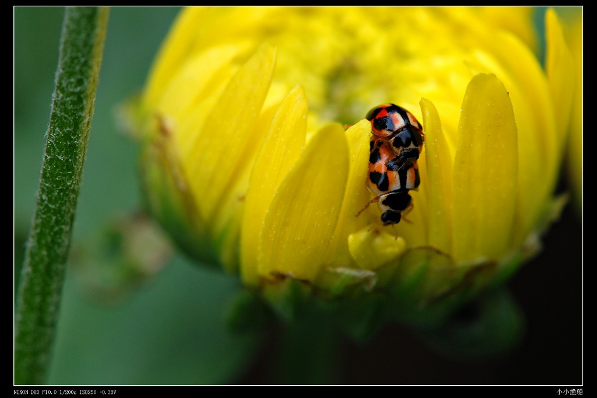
- estimated depth of the mating ladybug pair located at <393, 159>: 6.2cm
